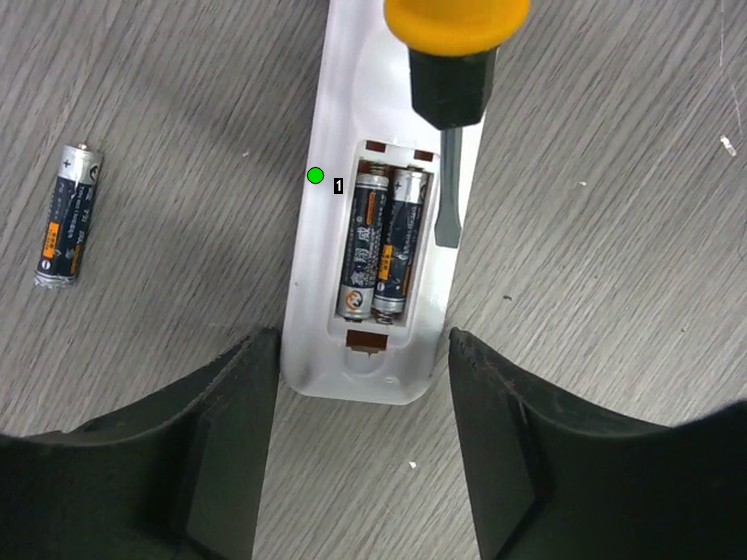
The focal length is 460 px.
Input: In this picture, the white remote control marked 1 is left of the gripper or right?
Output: Left.
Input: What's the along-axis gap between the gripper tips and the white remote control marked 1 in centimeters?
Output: 2.5 cm.
